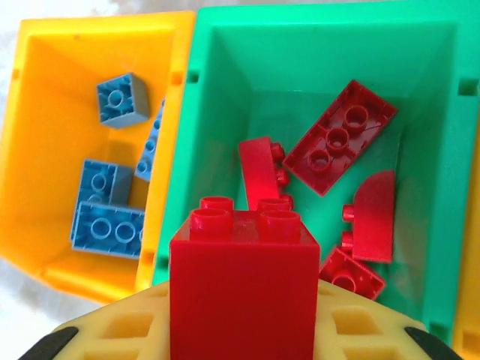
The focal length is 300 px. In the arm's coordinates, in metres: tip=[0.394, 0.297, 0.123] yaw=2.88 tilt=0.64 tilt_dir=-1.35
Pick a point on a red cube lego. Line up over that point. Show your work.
Red cube lego: pixel (243, 292)
Where the gripper would land: (266, 275)
Gap right in the picture ≈ 0.012 m (as if seen from straight overhead; perspective puts the point's pixel left of the landing spot)
Gap up in the picture ≈ 0.009 m (as if seen from straight overhead; perspective puts the point's pixel below the landing spot)
Picture right, in the arm's axes = (cos(yaw), sin(yaw)) = (cos(2.88), sin(2.88)) = (-0.966, 0.259)
Picture up, in the arm's axes = (-sin(yaw), cos(yaw)) = (-0.259, -0.966)
Move = gap right · picture right + gap up · picture up = 0.012 · (-0.966, 0.259) + 0.009 · (-0.259, -0.966) = (-0.014, -0.006) m
Target = tip + move = (0.394, 0.297) + (-0.014, -0.006) = (0.380, 0.291) m
Distance to move = √((-0.014)² + (-0.006)²) = 0.015 m
Lined up to begin with (within 0.02 m)? 0.015 < 0.02, so yes
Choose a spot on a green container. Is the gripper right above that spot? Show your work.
Green container: pixel (225, 91)
Where the gripper would land: (266, 275)
Gap right in the picture ≈ -0.027 m
Gap up in the picture ≈ 0.093 m
Picture right, in the arm's axes = (cos(yaw), sin(yaw)) = (cos(2.88), sin(2.88)) = (-0.966, 0.259)
Picture up, in the arm's axes = (-sin(yaw), cos(yaw)) = (-0.259, -0.966)
Move = gap right · picture right + gap up · picture up = -0.027 · (-0.966, 0.259) + 0.093 · (-0.259, -0.966) = (0.002, -0.097) m
Target = tip + move = (0.394, 0.297) + (0.002, -0.097) = (0.396, 0.200) m
Distance to move = √(0.002² + (-0.097)²) = 0.097 m
Lined up (within 0.02 m)? 0.097 ≥ 0.02, so no
